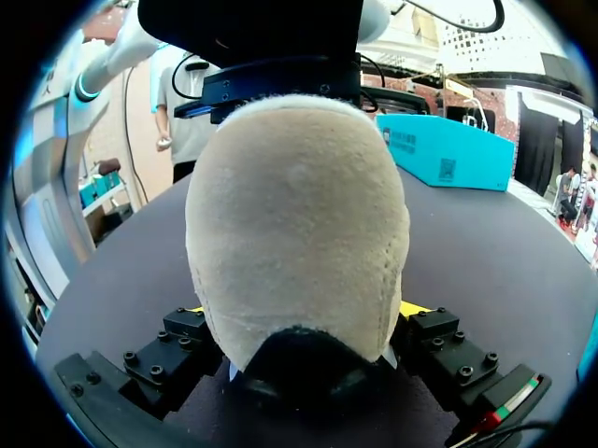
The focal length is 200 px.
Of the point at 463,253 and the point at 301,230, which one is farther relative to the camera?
the point at 463,253

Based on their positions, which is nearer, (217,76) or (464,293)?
(217,76)

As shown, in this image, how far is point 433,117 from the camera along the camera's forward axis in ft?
0.889

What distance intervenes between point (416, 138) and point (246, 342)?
45.3cm

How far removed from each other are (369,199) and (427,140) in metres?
0.379

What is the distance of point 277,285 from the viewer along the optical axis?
0.048 meters

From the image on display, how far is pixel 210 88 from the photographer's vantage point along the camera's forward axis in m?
0.069

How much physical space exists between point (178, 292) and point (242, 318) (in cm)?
13.5

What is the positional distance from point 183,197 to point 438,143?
0.525 meters

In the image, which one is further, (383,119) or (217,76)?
(383,119)

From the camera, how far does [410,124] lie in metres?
0.359

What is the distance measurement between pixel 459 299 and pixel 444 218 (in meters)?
0.143

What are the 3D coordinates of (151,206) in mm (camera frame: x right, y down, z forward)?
(-363, -52, 337)

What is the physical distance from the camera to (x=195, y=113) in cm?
8.6

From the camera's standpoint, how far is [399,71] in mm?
3997

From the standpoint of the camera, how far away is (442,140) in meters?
0.280

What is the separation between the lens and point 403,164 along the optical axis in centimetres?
43.2

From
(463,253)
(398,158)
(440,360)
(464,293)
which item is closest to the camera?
(440,360)

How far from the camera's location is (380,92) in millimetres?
75

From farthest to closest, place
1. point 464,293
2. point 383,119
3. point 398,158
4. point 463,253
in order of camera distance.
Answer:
point 383,119 → point 398,158 → point 463,253 → point 464,293

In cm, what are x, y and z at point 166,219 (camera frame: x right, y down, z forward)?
(-24.7, -1.7, 26.9)

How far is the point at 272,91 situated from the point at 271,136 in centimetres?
4.2

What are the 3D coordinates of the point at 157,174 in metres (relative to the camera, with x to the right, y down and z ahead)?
(-1.967, -0.709, 1.869)
